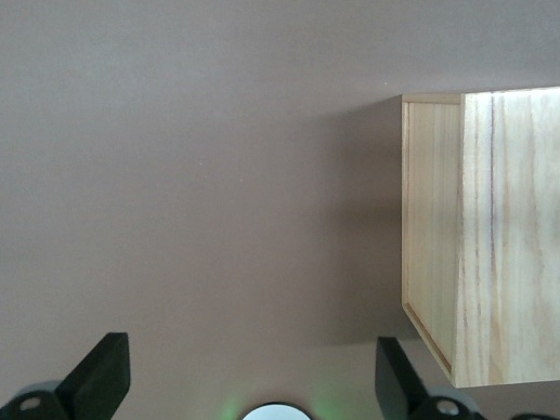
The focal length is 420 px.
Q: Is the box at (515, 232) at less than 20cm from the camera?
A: No
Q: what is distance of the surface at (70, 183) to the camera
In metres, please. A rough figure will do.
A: 0.64m, roughly.
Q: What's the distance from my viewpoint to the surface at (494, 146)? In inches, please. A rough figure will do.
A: Looks like 17in.
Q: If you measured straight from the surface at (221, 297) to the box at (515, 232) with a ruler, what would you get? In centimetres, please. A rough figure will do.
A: Roughly 44cm.
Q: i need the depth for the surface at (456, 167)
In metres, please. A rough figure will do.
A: That's 0.45m.
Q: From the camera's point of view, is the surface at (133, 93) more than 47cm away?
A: Yes
